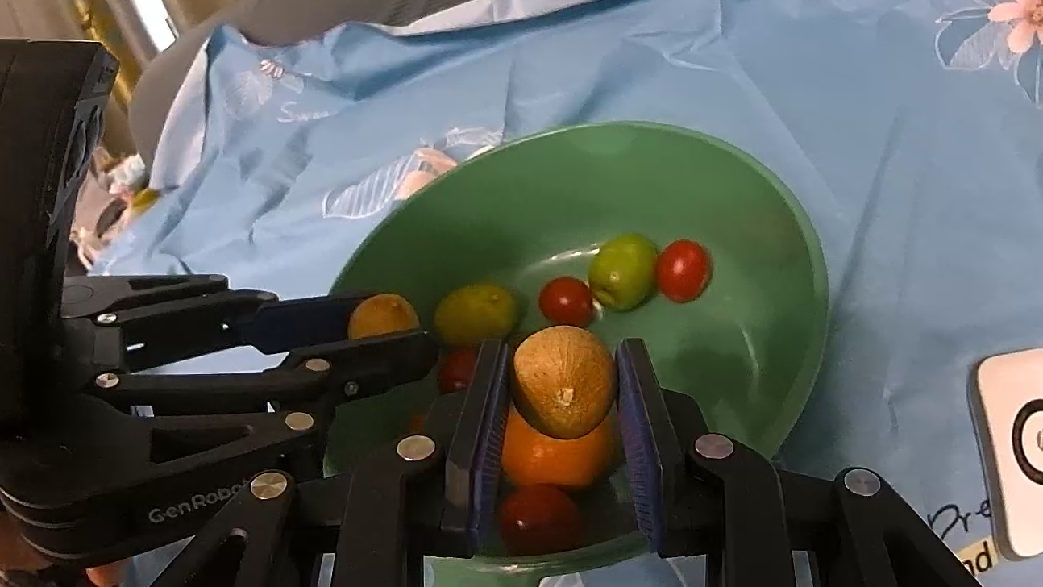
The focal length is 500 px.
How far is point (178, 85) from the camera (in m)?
0.582
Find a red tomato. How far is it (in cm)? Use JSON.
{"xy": [684, 268], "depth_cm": 23.3}
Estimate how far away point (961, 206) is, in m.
0.236
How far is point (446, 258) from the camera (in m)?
0.259
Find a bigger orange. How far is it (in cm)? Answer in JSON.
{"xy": [536, 456], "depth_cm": 16.8}
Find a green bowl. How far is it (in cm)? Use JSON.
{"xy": [518, 216], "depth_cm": 26.8}
